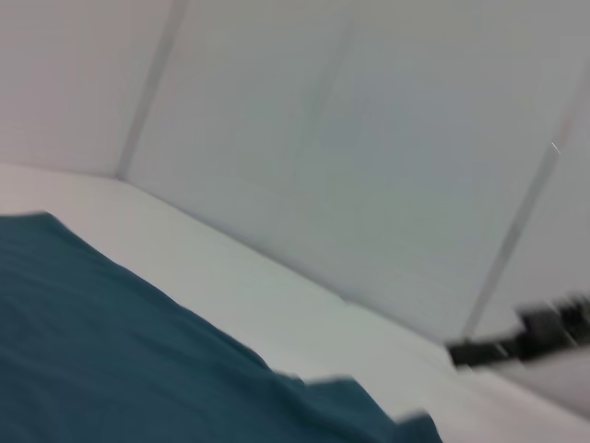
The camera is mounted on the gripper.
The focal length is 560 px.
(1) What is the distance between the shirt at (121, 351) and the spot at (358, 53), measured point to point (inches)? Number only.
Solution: 25.8
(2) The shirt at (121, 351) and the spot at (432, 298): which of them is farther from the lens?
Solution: spot at (432, 298)
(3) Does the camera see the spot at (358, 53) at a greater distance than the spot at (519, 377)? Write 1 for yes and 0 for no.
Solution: 1
